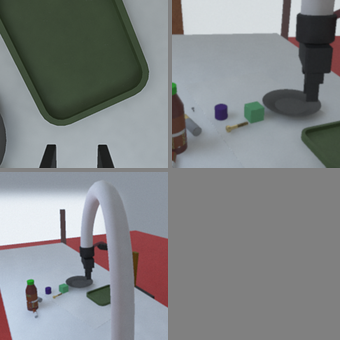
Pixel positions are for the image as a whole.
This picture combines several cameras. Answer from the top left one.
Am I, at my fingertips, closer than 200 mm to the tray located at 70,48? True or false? True.
